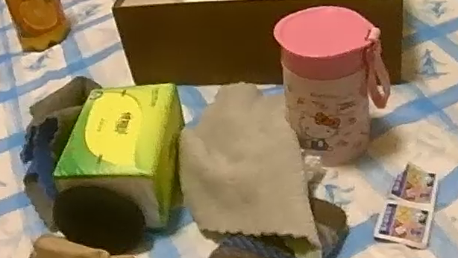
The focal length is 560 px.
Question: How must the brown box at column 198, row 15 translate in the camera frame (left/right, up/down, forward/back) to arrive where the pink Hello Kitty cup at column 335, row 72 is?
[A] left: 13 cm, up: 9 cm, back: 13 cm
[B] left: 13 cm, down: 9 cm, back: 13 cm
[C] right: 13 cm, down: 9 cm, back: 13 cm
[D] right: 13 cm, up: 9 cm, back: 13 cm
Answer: C

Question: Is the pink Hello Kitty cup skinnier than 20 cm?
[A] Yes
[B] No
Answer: A

